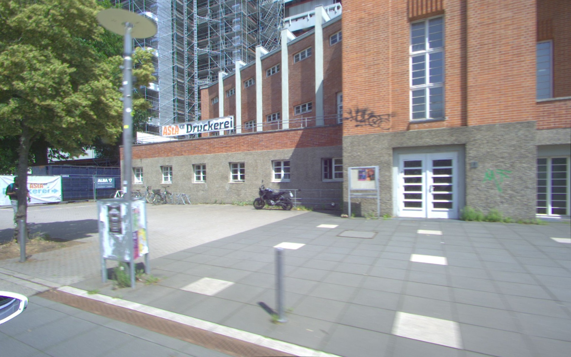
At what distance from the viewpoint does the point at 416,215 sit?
10.8m

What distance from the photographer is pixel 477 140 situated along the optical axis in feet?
31.6

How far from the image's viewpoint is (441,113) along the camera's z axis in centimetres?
1159

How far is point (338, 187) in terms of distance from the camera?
14.7 meters

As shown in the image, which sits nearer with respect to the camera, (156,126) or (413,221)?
(413,221)

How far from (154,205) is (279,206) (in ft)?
27.6

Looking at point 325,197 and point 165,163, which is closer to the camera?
point 325,197

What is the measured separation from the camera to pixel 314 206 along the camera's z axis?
50.2 ft

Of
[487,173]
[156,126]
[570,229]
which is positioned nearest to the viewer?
[570,229]

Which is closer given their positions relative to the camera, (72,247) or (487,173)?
(72,247)

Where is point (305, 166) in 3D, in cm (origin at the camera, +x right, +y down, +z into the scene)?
(103, -89, 1552)

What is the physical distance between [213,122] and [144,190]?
731cm

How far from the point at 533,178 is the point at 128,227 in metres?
11.0

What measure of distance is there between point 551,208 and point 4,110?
1668cm

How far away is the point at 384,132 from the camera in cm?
1094

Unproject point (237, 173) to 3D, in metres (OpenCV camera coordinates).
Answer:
(-3.52, -0.74, 21.33)

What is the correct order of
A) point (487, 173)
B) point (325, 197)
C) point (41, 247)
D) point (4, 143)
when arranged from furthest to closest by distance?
point (4, 143) > point (325, 197) > point (487, 173) > point (41, 247)

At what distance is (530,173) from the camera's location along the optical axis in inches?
355

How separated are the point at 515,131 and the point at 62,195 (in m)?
25.7

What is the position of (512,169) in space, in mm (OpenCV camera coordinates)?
(7175, -443, 9227)

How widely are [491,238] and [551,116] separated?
6.47 meters

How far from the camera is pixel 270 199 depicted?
46.5 ft

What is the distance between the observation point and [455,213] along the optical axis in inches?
404
